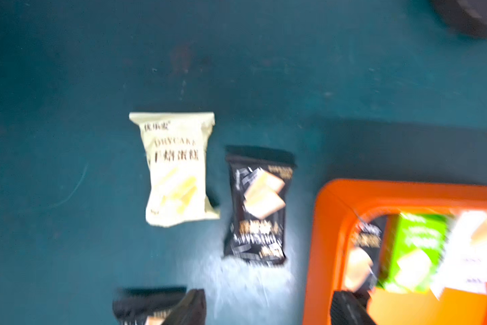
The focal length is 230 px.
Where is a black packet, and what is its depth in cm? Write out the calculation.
Pixel: (260, 179)
Opposite edges: (250, 262), (260, 159)
Size in the image = √((260 − 250)² + (262 − 159)²) = 103 px
Actual size ≈ 7.3 cm
Distance from the camera = focal length × actual size / size in the image = 230 × 7.3 / 103 = 16.3 cm
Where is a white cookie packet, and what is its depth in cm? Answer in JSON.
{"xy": [175, 135], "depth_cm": 14.6}
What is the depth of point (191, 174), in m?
0.151
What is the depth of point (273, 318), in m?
0.199
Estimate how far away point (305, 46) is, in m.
0.158
